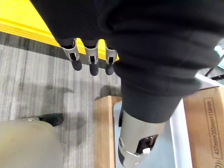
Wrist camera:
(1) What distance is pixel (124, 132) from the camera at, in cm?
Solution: 8.9 centimeters
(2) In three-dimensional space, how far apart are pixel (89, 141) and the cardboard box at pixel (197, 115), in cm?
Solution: 58.4 centimeters
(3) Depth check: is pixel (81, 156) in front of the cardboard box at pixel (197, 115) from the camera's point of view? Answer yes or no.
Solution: no
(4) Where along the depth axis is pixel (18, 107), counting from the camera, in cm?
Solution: 52.0 centimeters
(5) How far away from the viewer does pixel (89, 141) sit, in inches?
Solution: 25.3 inches
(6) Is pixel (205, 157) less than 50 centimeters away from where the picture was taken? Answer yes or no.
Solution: yes
